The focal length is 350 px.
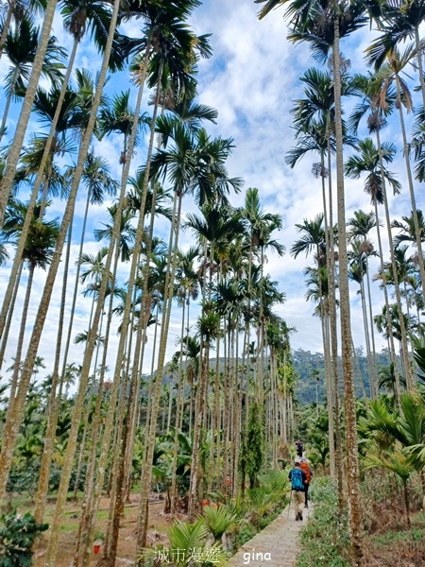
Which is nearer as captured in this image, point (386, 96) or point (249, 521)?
point (249, 521)

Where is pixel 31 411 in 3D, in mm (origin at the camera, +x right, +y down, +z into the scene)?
(-12622, 8931, 24438)

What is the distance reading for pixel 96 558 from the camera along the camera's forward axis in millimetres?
10445

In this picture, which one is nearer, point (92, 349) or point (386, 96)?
point (92, 349)

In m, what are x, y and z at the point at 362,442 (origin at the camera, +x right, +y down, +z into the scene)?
(5.69, 6.05, 13.32)

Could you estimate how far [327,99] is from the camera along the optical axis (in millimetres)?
10875

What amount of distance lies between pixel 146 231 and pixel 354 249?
47.3 feet

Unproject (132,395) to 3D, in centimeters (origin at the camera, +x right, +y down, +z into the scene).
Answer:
(-212, 297, 929)

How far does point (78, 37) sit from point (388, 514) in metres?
13.4

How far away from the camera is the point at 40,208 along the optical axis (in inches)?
412

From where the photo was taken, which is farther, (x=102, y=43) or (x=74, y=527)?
(x=74, y=527)

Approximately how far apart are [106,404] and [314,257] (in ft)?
64.7

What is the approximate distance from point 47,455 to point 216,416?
22.9 ft

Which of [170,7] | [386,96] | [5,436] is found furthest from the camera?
[386,96]

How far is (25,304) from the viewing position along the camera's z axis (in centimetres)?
1069

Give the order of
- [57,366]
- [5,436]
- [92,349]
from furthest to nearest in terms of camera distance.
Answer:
[57,366] → [92,349] → [5,436]

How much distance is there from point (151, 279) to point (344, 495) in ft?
32.4

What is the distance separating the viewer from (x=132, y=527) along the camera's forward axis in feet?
45.5

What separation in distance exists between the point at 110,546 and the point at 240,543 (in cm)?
325

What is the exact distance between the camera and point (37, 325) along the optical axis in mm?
6359

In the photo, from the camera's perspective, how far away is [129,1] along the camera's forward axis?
8055 millimetres

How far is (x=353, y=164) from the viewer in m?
16.6

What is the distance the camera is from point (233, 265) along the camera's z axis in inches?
631
